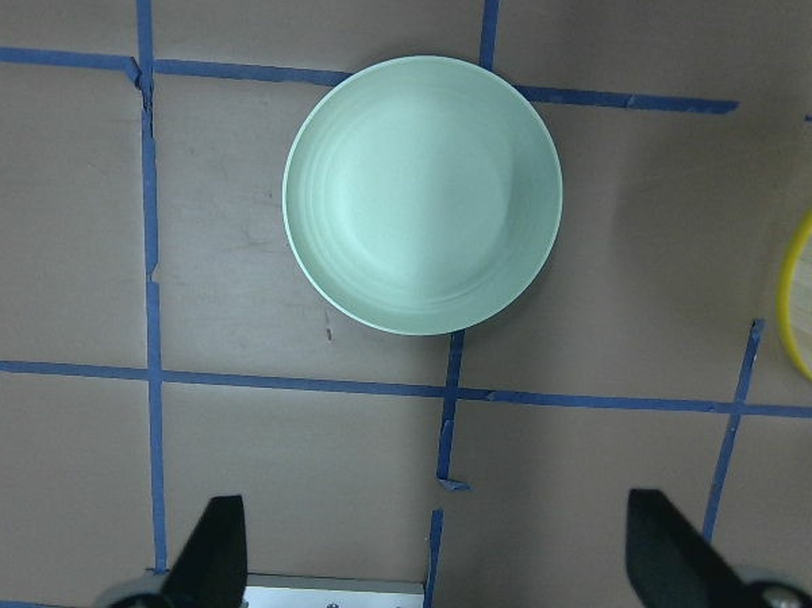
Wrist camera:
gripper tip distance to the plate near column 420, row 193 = 331 mm
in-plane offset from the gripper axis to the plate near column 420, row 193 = right 13 mm; up 91 mm
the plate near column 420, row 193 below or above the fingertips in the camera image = above
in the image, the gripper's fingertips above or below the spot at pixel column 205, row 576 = above
